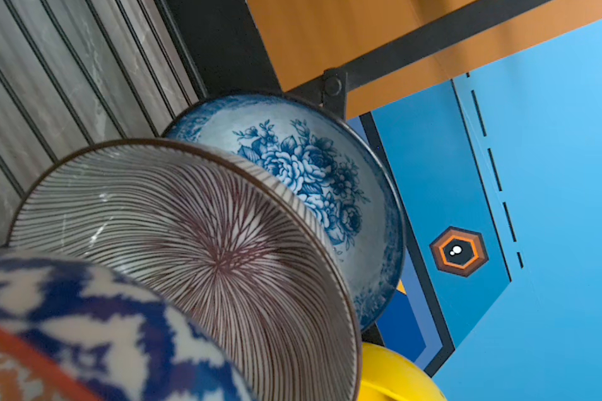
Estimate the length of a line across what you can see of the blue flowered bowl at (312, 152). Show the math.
Real size ~ 9.9 cm
Edges: (222, 97), (401, 272)
Size in the image = sqrt((401 - 222)**2 + (272 - 97)**2) = 250 px
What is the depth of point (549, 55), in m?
0.288
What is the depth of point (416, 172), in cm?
35.3
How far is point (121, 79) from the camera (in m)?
0.219
